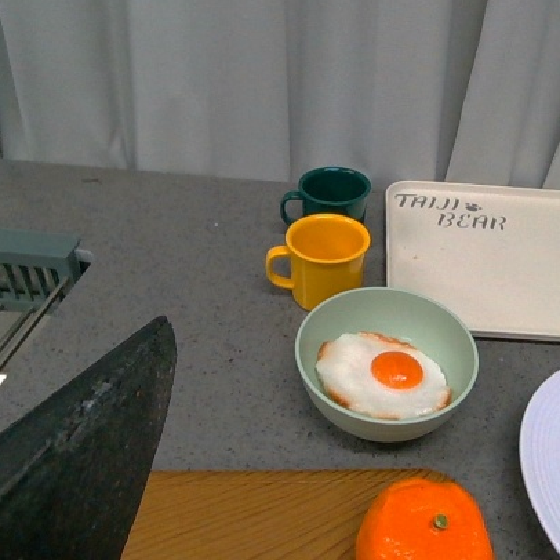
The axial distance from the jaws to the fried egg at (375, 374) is 9 inches.
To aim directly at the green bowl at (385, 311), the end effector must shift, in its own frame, down.
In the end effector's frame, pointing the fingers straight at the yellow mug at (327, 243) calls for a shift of 1 inch to the left and 8 inches down.
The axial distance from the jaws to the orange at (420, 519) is 4 inches.
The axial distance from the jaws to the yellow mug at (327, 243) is 15 inches.
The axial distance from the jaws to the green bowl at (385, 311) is 12 inches.
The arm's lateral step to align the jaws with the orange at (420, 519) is 1 inch right.
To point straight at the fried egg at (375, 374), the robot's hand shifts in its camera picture down.
